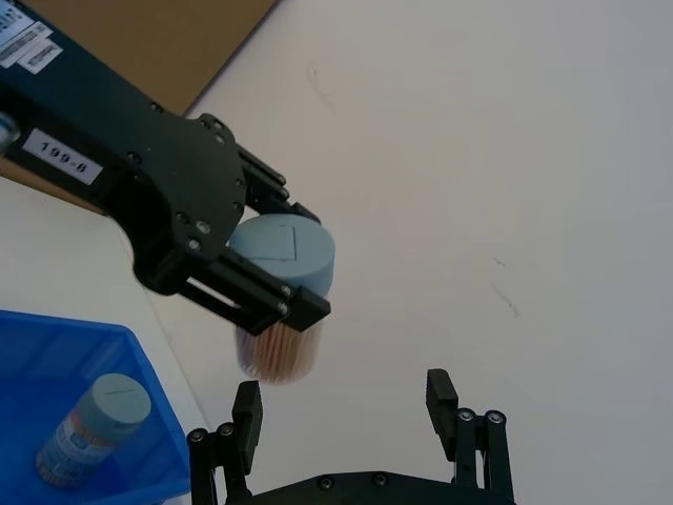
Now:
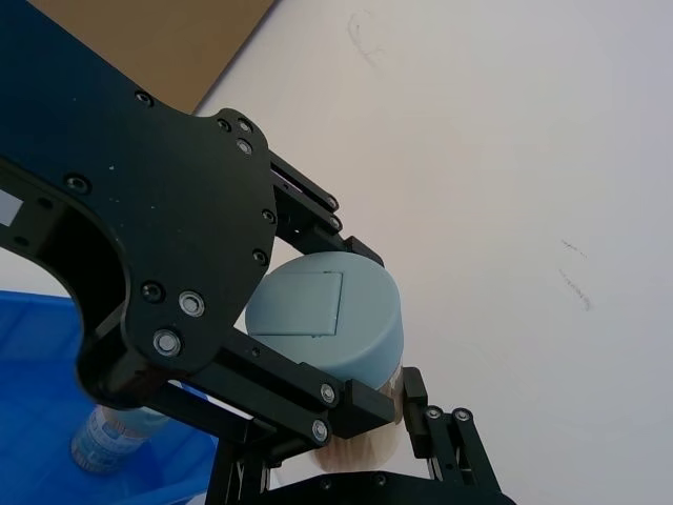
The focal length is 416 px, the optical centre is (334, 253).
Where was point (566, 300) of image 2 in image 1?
[497, 310]
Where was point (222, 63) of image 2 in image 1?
[189, 99]
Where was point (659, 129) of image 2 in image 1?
[566, 165]
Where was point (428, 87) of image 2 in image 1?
[378, 126]
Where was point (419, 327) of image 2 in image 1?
[372, 340]
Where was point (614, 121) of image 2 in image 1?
[531, 158]
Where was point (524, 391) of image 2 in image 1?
[465, 393]
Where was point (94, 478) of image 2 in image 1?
[58, 491]
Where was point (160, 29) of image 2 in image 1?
[131, 67]
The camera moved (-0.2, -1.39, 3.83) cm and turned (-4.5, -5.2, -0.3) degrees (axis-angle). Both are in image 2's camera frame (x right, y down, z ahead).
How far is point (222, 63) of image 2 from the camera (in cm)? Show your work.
Match in image 1: (189, 99)
Lens distortion: small
With the camera's turn undone = (189, 99) rotated by (4.5, 5.2, 0.3) degrees = (227, 65)
Shift in x = 227 - 222 = 5 px, too small to triangulate
Depth: about 66.1 cm
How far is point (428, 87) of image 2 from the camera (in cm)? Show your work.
Match in image 1: (378, 126)
Lens distortion: small
With the camera's turn undone = (378, 126) rotated by (4.5, 5.2, 0.3) degrees = (419, 88)
Shift in x = 419 - 428 = -9 px, too small to triangulate
Depth: about 45.5 cm
